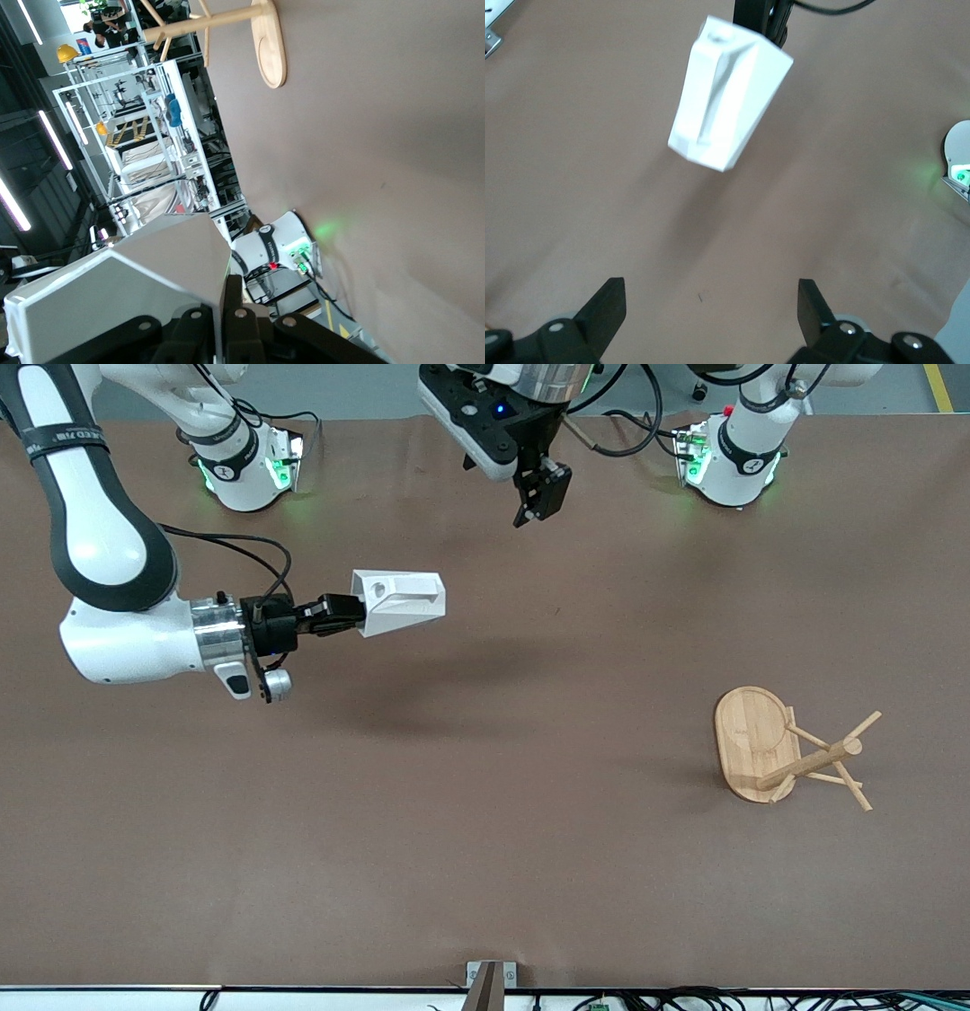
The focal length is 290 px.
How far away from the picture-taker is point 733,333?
627 millimetres

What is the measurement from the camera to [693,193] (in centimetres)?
63.0

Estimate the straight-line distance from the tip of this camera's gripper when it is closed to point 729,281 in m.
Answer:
0.489

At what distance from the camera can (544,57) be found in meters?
0.600

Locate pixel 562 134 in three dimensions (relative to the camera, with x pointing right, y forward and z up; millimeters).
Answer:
(-344, 600, 104)

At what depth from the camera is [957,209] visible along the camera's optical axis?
713 millimetres

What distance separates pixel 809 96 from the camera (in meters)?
0.673

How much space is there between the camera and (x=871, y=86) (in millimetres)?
696

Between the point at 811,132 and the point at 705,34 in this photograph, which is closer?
the point at 705,34

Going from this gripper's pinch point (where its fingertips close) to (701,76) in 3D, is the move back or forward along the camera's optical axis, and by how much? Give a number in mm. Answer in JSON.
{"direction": "forward", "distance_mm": 124}

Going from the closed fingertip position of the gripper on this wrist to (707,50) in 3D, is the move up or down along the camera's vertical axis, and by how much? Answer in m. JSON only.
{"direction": "up", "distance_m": 0.189}

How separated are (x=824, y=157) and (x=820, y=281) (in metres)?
0.281

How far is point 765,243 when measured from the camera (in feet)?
2.114

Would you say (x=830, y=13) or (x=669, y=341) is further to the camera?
(x=830, y=13)

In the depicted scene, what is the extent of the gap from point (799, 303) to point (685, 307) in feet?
1.713

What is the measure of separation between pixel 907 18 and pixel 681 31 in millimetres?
553

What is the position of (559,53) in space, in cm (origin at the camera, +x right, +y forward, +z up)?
(-35.4, 60.5, 27.4)

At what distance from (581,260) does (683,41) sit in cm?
51.1

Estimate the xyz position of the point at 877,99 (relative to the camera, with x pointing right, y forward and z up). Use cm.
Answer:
(35.1, 69.6, 20.4)

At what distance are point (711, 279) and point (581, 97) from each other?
1.538 ft

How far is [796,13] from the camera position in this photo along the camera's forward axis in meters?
0.677

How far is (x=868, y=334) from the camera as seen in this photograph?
103mm

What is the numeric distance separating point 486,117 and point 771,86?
593 mm

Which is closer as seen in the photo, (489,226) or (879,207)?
(489,226)

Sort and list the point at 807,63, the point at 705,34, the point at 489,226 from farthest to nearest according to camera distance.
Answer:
the point at 807,63, the point at 489,226, the point at 705,34

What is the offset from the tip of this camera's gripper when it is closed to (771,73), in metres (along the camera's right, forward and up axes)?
(0.055, 0.155, 0.184)

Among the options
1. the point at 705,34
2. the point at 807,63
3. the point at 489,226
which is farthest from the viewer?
the point at 807,63
